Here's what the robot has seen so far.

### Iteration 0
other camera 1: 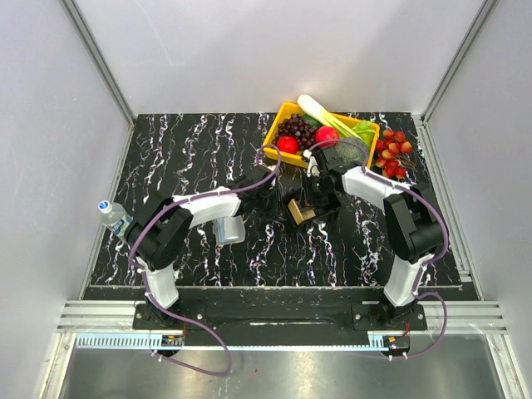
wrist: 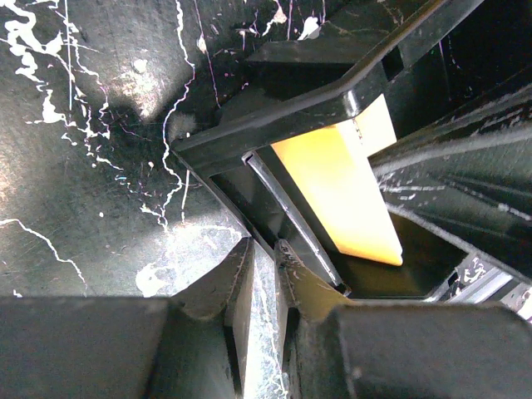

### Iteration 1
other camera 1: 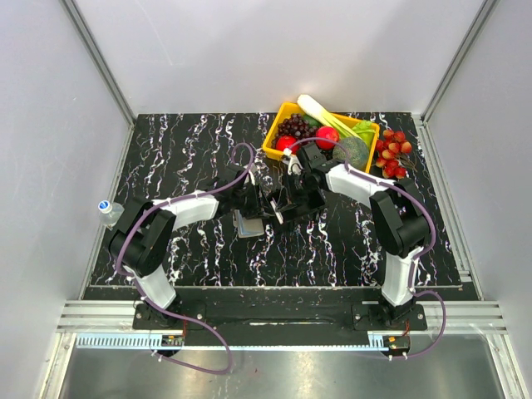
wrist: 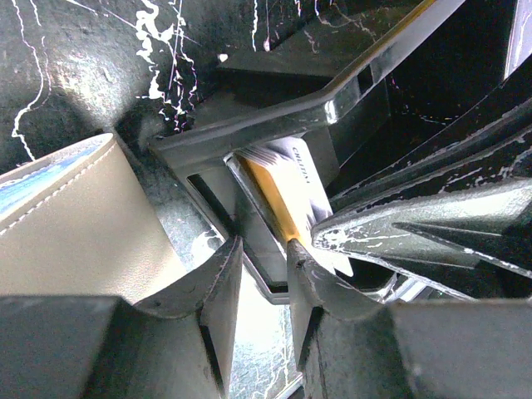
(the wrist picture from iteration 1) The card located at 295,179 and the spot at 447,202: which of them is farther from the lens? the card located at 295,179
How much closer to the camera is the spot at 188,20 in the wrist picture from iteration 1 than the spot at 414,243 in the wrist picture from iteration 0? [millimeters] 23 mm
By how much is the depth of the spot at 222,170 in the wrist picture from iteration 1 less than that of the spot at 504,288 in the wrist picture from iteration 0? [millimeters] 288 mm
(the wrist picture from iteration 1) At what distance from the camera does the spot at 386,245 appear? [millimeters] ~123 mm
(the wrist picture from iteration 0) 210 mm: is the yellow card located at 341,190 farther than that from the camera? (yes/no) no
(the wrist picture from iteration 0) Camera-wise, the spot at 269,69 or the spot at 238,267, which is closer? the spot at 238,267
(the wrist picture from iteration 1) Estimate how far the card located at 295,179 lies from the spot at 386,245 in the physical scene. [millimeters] ~43 mm
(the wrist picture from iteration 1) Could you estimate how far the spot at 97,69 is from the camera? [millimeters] ~121 mm
